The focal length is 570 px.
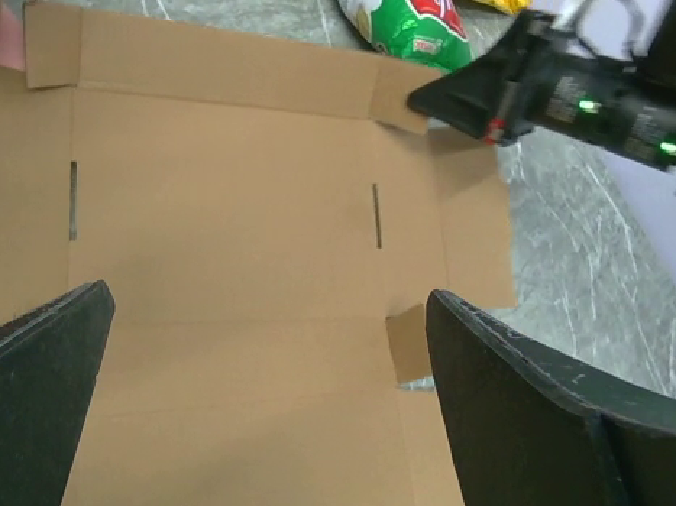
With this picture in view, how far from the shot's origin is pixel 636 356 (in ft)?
2.23

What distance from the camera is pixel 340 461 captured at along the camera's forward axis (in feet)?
1.44

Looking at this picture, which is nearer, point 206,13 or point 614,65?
point 614,65

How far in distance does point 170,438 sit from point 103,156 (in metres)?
0.21

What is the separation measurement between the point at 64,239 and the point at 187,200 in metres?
0.10

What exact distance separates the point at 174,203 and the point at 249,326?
0.11 m

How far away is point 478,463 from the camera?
112 millimetres

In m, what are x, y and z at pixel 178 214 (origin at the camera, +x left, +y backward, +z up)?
(0.124, -0.433, 0.030)

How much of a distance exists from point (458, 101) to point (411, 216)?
11.6 centimetres

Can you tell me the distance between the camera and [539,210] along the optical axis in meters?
0.69

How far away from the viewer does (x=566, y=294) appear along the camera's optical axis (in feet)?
2.15

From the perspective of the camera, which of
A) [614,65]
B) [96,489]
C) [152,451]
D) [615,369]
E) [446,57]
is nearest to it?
[96,489]

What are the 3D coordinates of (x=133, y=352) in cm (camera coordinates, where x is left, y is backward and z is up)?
(14.3, -38.7, -6.9)

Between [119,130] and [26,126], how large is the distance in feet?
0.22

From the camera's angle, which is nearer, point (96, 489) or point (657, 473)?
point (657, 473)

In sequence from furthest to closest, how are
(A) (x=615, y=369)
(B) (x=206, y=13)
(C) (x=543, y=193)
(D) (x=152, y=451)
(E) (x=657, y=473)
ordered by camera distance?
(C) (x=543, y=193), (A) (x=615, y=369), (B) (x=206, y=13), (D) (x=152, y=451), (E) (x=657, y=473)

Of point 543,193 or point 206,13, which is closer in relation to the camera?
point 206,13

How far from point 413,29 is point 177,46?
0.23m

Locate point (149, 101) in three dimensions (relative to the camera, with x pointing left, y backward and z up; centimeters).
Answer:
(15.1, -43.9, 12.1)

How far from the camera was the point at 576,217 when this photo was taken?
0.72 m

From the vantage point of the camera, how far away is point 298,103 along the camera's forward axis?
49.8 cm

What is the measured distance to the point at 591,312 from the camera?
0.67 meters

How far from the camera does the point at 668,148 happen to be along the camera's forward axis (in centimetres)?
39.2
